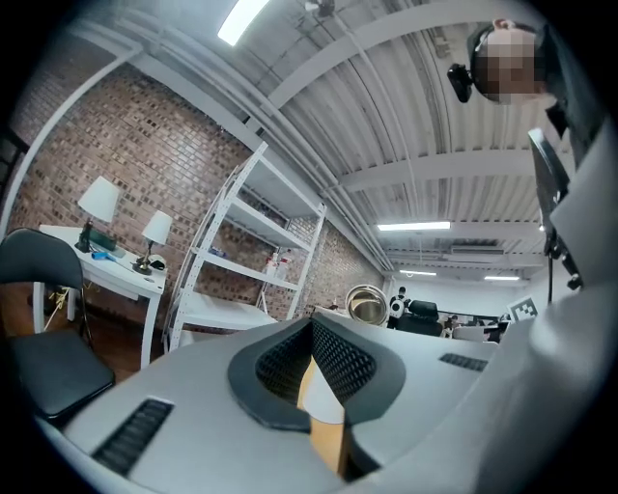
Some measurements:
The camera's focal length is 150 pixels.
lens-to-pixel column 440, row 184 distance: 1.67 meters
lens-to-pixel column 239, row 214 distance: 1.14 meters
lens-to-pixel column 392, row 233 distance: 3.42 meters
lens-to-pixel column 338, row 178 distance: 2.30 meters
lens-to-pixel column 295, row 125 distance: 1.64 meters
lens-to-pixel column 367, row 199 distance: 2.64 meters
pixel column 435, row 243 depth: 3.10 meters
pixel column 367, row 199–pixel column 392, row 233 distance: 1.39 meters
